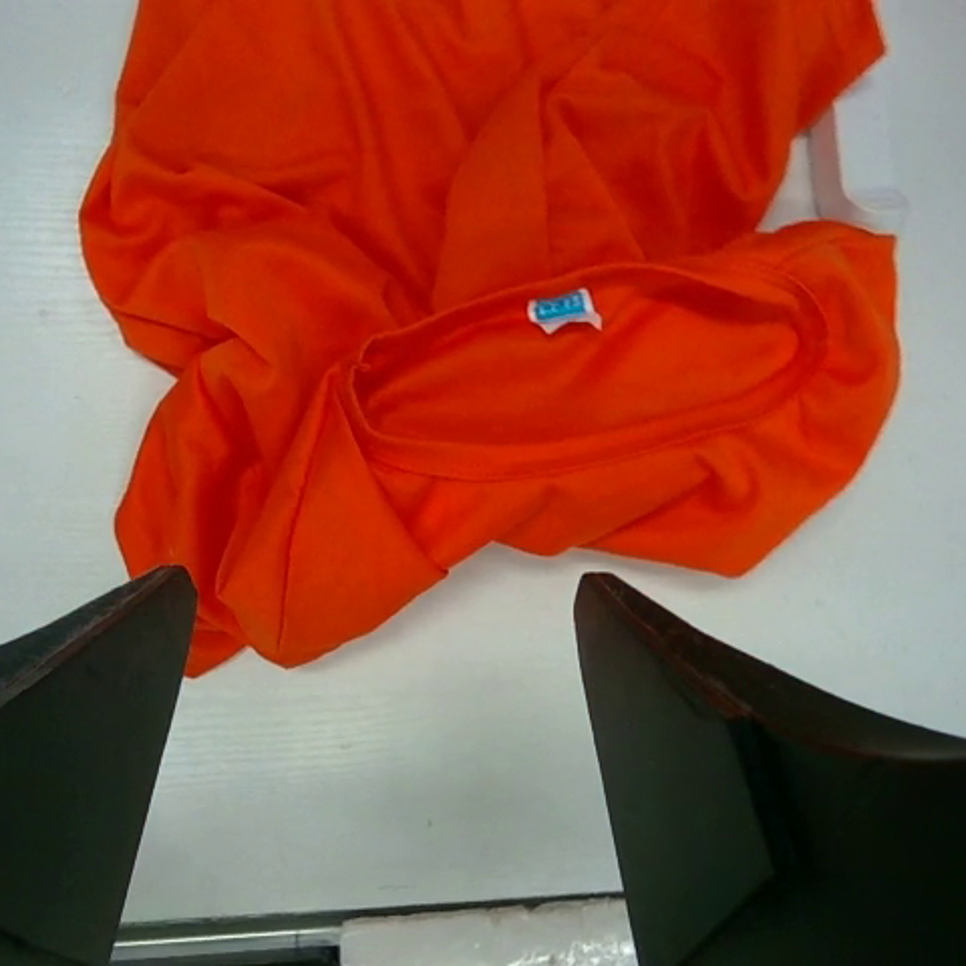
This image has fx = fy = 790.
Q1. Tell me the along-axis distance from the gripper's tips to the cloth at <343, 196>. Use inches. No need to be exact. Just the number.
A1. 10

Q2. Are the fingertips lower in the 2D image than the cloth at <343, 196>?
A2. yes

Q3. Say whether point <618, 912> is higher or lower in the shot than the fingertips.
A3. lower

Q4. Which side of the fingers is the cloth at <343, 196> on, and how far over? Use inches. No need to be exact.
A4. left by 1

